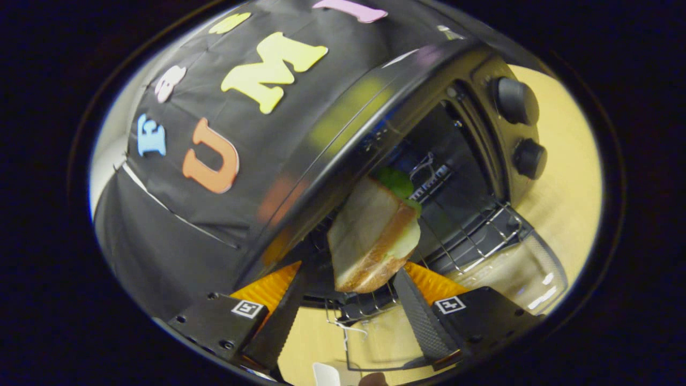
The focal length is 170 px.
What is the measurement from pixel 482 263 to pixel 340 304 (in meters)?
0.195

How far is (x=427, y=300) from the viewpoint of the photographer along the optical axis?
7.4cm

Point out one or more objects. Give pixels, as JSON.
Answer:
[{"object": "open door", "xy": [514, 273]}, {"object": "table", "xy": [563, 177]}, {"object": "wire rack", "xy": [471, 236]}, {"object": "sandwich", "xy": [370, 236]}, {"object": "toaster oven", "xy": [343, 123]}]

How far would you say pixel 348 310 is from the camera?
7.46 inches

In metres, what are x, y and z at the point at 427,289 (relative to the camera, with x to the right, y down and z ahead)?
(0.051, 0.069, 0.085)

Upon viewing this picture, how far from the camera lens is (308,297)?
18.0 centimetres

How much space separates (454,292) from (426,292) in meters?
0.020

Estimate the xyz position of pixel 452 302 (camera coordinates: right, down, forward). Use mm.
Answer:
(54, 63, 59)

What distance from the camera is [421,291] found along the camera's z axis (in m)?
0.084

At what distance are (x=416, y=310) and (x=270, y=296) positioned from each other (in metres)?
0.089

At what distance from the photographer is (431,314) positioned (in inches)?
2.28

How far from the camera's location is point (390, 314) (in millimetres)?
167

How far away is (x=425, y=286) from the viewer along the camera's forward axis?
9.0cm

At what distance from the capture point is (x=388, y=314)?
0.168 metres
